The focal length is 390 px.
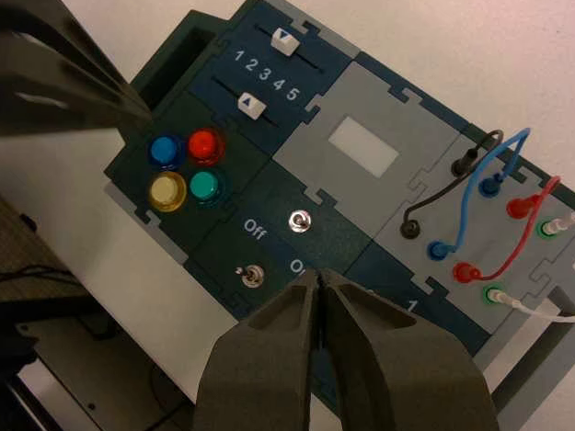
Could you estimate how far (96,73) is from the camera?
191 millimetres

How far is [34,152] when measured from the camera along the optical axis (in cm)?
44.8

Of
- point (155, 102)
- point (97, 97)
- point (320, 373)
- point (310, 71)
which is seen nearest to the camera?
point (97, 97)

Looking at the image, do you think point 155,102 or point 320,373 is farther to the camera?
point 155,102

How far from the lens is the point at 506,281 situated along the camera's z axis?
25.9cm

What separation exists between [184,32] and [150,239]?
0.661 feet

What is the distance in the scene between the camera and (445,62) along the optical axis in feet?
1.216

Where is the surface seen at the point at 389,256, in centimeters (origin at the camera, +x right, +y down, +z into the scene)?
(7.2, 2.9, 27.4)

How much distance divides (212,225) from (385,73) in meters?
0.177

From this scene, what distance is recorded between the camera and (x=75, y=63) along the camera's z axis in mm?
186

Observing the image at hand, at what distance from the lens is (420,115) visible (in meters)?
0.285

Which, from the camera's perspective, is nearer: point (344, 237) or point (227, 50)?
point (344, 237)

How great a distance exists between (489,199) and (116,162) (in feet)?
0.975

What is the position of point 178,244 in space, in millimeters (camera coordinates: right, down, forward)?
(-85, 23, 311)

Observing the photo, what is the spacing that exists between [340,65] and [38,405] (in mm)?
475

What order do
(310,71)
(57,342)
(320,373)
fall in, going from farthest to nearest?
(57,342) > (310,71) > (320,373)

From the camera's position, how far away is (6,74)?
15.0 centimetres

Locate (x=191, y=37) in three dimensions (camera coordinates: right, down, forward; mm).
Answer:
(-83, -156, 342)

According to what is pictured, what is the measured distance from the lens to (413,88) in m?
0.289

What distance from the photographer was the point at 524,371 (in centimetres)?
27.6

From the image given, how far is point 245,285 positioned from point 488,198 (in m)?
0.184

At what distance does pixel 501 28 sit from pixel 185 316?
0.411 m

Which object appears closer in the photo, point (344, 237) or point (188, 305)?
point (344, 237)
